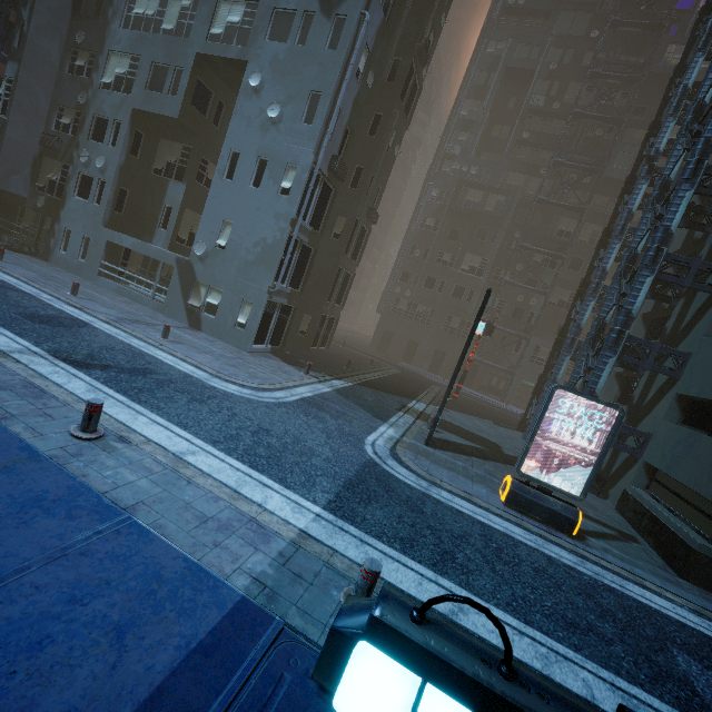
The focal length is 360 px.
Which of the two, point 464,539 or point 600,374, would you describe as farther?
point 600,374

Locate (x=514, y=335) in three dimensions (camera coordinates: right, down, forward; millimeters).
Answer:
(15266, -1982, 34281)

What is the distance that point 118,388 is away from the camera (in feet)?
25.8

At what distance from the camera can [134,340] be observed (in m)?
11.6

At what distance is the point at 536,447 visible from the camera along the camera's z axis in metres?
15.9

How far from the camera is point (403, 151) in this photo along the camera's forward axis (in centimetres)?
6256

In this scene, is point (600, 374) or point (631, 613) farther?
point (600, 374)

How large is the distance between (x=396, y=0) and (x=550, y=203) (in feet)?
77.4

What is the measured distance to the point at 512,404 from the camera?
3525 centimetres

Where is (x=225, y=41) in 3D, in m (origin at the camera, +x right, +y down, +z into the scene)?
(-5.90, -14.18, 16.06)

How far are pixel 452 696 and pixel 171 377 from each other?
1001 centimetres

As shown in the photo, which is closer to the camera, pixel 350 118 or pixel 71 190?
pixel 350 118

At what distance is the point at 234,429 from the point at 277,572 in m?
4.01

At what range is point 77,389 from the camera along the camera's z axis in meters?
7.19

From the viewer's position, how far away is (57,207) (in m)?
19.3

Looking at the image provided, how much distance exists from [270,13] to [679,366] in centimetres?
2114

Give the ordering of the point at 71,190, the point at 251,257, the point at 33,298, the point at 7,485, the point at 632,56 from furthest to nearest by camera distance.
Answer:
1. the point at 632,56
2. the point at 71,190
3. the point at 251,257
4. the point at 33,298
5. the point at 7,485

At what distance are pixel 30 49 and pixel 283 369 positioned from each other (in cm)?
2109

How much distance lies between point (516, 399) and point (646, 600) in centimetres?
2963

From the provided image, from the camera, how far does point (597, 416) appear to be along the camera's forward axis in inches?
506

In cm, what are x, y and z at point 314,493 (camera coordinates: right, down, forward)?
(-77, 254, 659)

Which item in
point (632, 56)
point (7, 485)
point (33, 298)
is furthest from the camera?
point (632, 56)

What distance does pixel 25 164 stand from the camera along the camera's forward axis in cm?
1938
